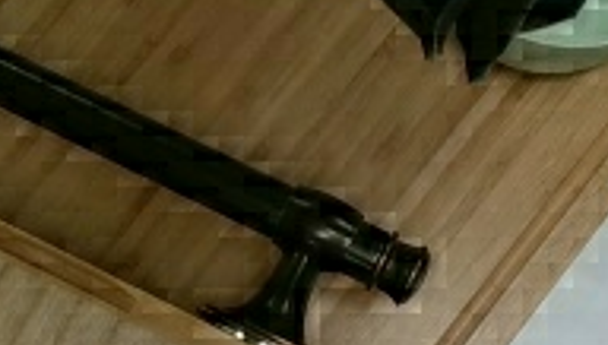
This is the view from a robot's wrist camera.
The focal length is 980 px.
Q1. How far into the scene is pixel (343, 30), counting from the camera?
A1. Estimated at 45.4 centimeters.

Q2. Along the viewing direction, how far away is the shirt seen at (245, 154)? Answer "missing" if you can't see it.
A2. missing

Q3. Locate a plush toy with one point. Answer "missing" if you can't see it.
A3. missing

Q4. Which has the larger depth value, pixel (327, 299) or pixel (93, 302)?
A4. Pixel (327, 299) is further.

